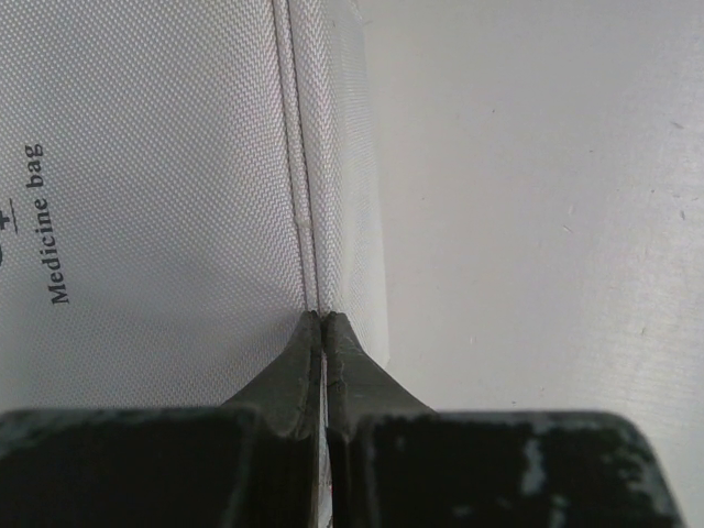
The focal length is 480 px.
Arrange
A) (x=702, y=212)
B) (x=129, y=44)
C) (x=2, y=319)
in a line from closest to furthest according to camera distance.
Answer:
(x=129, y=44)
(x=2, y=319)
(x=702, y=212)

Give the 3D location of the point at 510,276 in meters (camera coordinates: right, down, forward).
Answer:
(0.071, 0.006, 0.216)

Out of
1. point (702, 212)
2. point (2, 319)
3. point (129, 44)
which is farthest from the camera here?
point (702, 212)

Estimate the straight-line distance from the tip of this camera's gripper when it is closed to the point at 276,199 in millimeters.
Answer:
41

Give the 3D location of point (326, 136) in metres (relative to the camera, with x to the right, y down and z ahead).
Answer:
(-0.008, -0.037, 0.140)

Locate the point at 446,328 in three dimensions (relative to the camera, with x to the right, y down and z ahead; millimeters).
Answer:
(44, 30, 225)

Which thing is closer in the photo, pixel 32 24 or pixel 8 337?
pixel 32 24

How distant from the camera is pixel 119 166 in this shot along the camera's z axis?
14.7 centimetres

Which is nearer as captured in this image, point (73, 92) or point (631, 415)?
point (73, 92)

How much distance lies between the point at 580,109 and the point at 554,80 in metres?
0.016

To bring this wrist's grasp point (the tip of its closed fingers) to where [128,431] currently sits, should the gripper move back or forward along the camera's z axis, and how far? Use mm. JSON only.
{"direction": "back", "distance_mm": 117}

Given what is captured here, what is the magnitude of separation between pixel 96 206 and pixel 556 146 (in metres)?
0.181

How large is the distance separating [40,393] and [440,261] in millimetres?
172

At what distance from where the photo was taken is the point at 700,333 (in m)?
0.206

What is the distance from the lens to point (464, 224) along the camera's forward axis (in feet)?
0.712

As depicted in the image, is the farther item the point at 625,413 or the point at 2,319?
the point at 625,413

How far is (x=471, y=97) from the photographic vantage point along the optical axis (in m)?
0.209

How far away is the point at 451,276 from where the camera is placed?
0.221m

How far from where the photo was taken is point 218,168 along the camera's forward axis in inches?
5.64

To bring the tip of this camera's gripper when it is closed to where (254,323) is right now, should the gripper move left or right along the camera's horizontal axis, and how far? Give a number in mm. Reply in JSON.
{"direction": "left", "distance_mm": 23}

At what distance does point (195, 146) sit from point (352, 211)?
0.183 ft

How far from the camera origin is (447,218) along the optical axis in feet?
0.715

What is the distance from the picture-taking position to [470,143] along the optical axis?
212 millimetres

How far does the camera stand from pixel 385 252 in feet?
0.738

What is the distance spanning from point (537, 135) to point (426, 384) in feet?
0.405

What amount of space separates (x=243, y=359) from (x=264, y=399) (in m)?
0.076

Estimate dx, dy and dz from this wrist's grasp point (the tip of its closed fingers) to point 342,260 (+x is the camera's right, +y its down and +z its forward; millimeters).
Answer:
(5, -20, 2)
